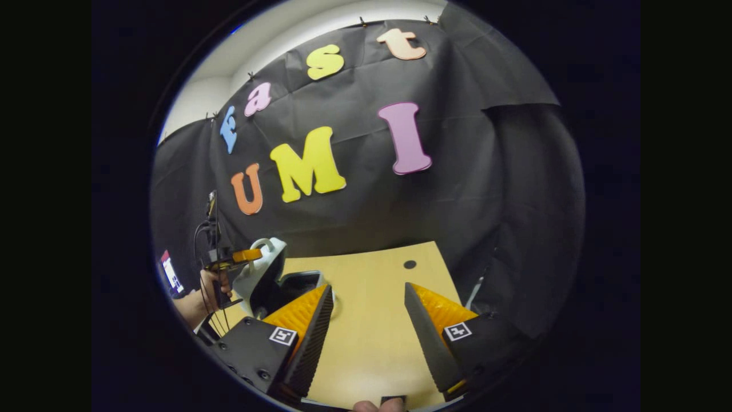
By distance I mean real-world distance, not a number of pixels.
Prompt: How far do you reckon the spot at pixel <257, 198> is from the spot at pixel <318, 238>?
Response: roughly 46.8 centimetres

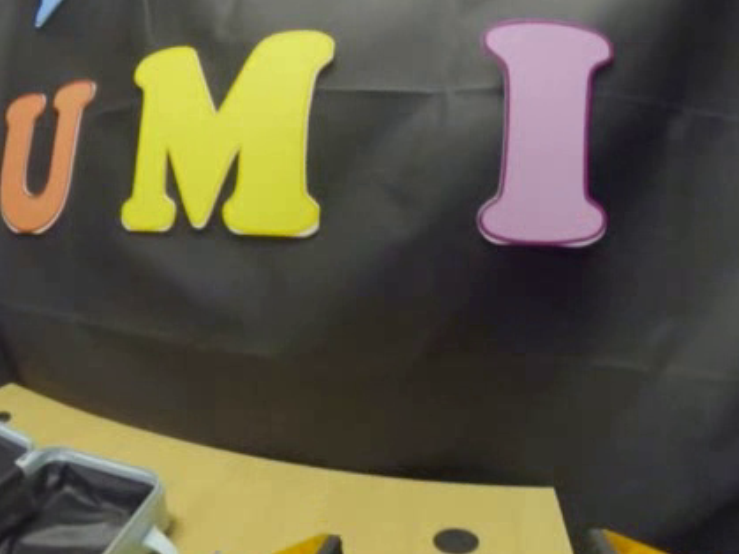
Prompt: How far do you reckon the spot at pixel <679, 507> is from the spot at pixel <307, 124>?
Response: roughly 87.2 centimetres

